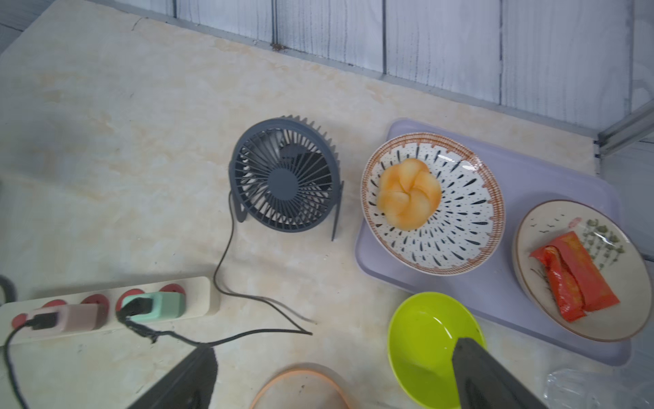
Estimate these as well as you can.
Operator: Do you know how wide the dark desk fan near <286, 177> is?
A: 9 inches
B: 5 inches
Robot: B
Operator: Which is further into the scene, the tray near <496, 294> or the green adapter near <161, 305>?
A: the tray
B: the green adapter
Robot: A
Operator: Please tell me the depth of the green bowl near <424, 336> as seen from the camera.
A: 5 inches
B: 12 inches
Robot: B
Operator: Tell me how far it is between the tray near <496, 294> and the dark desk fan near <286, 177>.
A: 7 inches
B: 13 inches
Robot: B
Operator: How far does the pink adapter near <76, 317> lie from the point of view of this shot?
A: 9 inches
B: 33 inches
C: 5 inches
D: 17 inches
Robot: A
